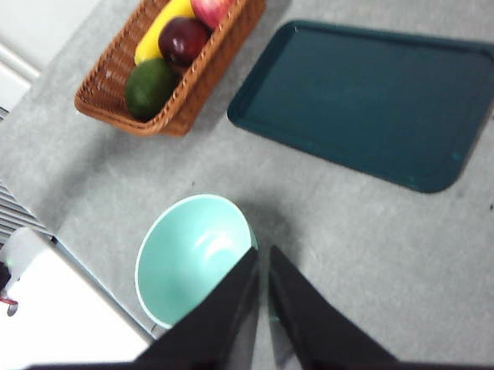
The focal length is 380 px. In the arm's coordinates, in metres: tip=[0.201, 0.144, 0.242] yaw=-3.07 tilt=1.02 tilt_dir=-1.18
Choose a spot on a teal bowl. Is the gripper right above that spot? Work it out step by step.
Teal bowl: pixel (198, 240)
Going straight down, the gripper lands at: (390, 347)
Gap right in the picture ≈ -0.169 m
Gap up in the picture ≈ 0.105 m
Picture right, in the arm's axes = (cos(yaw), sin(yaw)) = (cos(-3.07), sin(-3.07)) = (-0.997, -0.072)
Picture up, in the arm's axes = (-sin(yaw), cos(yaw)) = (0.072, -0.997)
Move = gap right · picture right + gap up · picture up = -0.169 · (-0.997, -0.072) + 0.105 · (0.072, -0.997) = (0.176, -0.093) m
Goal = tip + move = (0.201, 0.144) + (0.176, -0.093) = (0.377, 0.051) m
Length of the move = √(0.176² + (-0.093)²) = 0.199 m
Lined up (within 0.02 m)? 0.199 ≥ 0.02, so no
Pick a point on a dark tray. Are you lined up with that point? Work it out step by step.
Dark tray: pixel (391, 106)
Going straight down, the gripper lands at: (390, 347)
Gap right in the picture ≈ 0.042 m
Gap up in the picture ≈ 0.215 m
Picture right, in the arm's axes = (cos(yaw), sin(yaw)) = (cos(-3.07), sin(-3.07)) = (-0.997, -0.072)
Picture up, in the arm's axes = (-sin(yaw), cos(yaw)) = (0.072, -0.997)
Move = gap right · picture right + gap up · picture up = 0.042 · (-0.997, -0.072) + 0.215 · (0.072, -0.997) = (-0.026, -0.217) m
Goal = tip + move = (0.201, 0.144) + (-0.026, -0.217) = (0.175, -0.073) m
Length of the move = √((-0.026)² + (-0.217)²) = 0.219 m
Lined up (within 0.02 m)? 0.219 ≥ 0.02, so no
